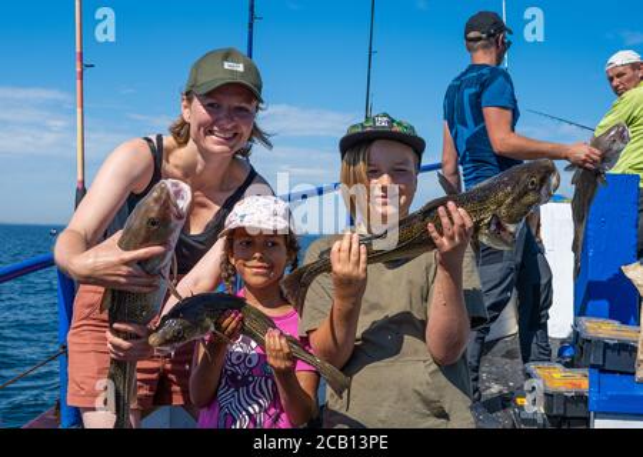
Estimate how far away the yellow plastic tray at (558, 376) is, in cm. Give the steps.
Endpoints: (528, 372), (588, 376)
True size ≈ 38.2 cm
Size in pixels = √((588 − 528)² + (376 − 372)²) = 60 px
Focal length ≈ 680 px
Distance from the camera = focal length × true size ÷ size in pixels = 680 × 38.2 ÷ 60 = 432.9 cm
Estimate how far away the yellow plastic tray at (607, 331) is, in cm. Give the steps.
Endpoints: (575, 326), (639, 333)
True size ≈ 37.5 cm
Size in pixels = √((639 − 575)² + (333 − 326)²) = 64 px
Distance from the camera = focal length × true size ÷ size in pixels = 680 × 37.5 ÷ 64 = 398.4 cm
